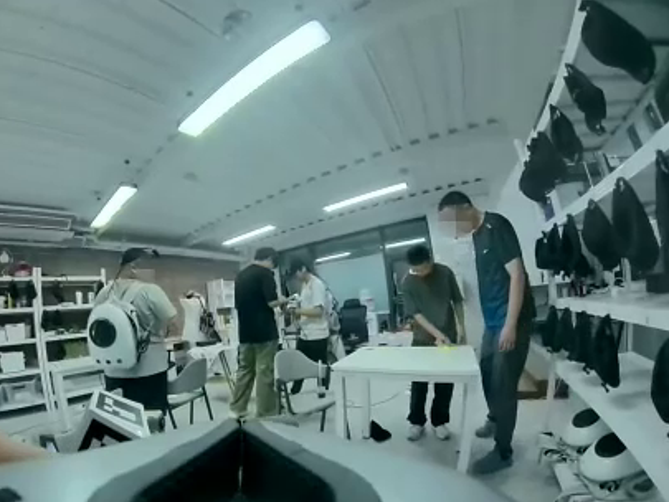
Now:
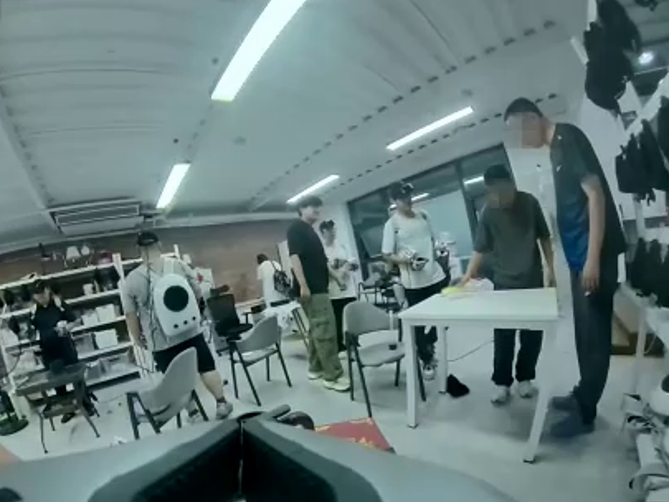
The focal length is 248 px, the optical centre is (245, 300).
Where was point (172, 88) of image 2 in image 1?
[140, 108]
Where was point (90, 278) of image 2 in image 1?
[3, 289]
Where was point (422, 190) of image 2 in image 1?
[346, 249]
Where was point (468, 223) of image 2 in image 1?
[386, 283]
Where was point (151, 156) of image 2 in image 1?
[98, 171]
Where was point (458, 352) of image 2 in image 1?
[377, 399]
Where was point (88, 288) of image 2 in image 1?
[0, 300]
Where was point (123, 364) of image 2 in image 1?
[28, 393]
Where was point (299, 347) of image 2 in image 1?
[223, 390]
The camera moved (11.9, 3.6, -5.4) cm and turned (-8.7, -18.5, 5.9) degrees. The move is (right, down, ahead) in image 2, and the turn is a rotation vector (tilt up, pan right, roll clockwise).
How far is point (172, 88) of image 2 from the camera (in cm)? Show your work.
In image 1: (140, 108)
Lens distortion: too large to triangulate
Depth by eye ≈ 175.0 cm
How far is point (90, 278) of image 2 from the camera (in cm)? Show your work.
In image 1: (3, 289)
Lens distortion: too large to triangulate
Depth by eye ≈ 370.3 cm
